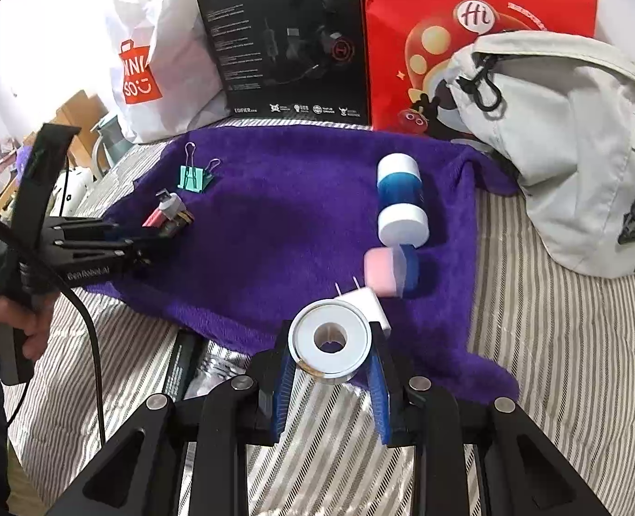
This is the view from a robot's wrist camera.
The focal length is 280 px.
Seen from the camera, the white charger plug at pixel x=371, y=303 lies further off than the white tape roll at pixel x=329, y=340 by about 5.3cm.
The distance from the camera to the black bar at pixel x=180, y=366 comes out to 17.1cm.
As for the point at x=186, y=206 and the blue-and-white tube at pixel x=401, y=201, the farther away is the point at x=186, y=206.
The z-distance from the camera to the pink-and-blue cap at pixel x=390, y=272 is 17.5cm.
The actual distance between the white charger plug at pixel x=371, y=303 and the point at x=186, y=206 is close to 22.1cm.
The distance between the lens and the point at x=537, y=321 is 15.6cm.
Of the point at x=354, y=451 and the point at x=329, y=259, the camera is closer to the point at x=354, y=451.
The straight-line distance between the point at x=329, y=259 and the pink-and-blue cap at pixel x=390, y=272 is 5.1cm.
